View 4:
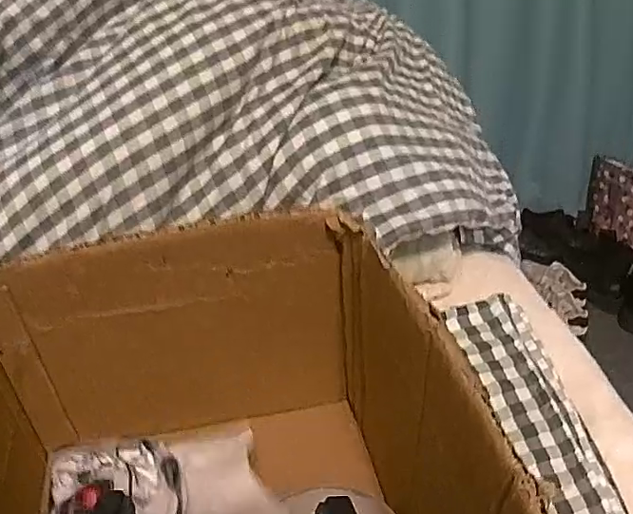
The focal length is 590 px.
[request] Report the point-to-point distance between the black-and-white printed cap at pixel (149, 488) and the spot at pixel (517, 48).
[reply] Roughly 146.8 cm.
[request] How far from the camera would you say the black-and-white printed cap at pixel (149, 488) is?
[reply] Roughly 24.2 cm.
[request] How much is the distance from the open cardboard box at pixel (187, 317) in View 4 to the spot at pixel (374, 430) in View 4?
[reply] Roughly 12.1 cm.
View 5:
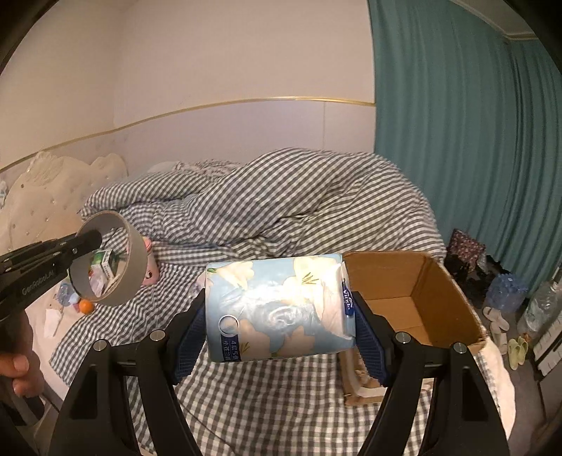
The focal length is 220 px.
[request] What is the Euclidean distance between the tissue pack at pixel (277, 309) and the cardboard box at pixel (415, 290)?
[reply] Roughly 50.8 cm.
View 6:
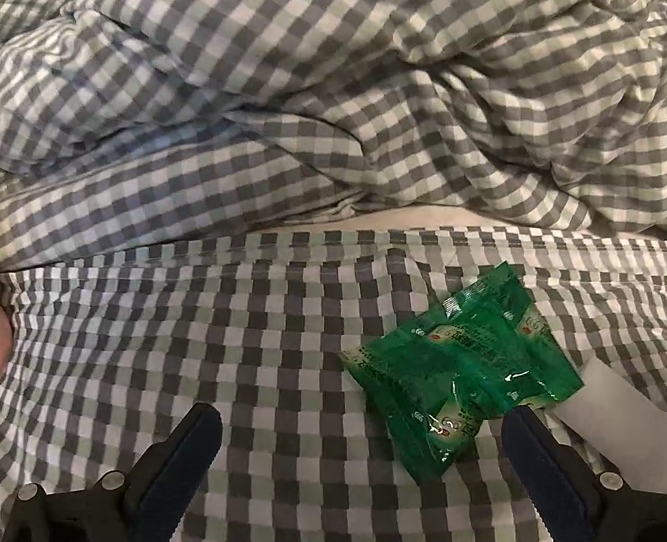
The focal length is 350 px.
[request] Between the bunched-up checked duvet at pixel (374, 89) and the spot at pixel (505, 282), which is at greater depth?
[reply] The bunched-up checked duvet at pixel (374, 89).
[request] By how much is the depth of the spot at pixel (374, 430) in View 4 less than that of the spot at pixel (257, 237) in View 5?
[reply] 31.2 cm.
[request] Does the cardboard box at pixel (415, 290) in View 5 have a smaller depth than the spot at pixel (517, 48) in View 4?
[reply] Yes.
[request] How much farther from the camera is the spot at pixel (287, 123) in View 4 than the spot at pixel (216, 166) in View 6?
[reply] 24.2 cm.
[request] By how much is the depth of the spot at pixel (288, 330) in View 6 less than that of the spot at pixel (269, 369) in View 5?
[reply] 19.5 cm.
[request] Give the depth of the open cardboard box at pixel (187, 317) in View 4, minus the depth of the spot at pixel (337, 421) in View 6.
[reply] 18.5 cm.
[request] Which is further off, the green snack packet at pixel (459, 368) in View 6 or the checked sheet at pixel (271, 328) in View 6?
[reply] The checked sheet.
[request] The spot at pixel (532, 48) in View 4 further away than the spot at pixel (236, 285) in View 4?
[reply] Yes.
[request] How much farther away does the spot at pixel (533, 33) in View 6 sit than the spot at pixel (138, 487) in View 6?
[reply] Roughly 8.1 cm.
